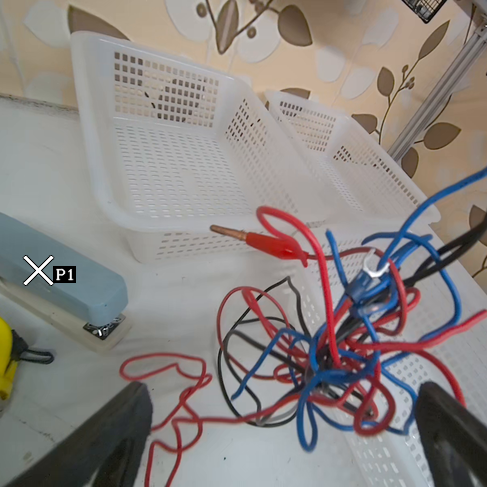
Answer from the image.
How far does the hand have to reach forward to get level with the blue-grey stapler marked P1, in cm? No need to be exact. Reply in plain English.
Measured along the approach axis, the fingertips are short of the blue-grey stapler marked P1 by 12 centimeters.
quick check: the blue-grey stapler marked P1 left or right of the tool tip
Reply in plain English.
For alignment with the blue-grey stapler marked P1, the direction of travel is left.
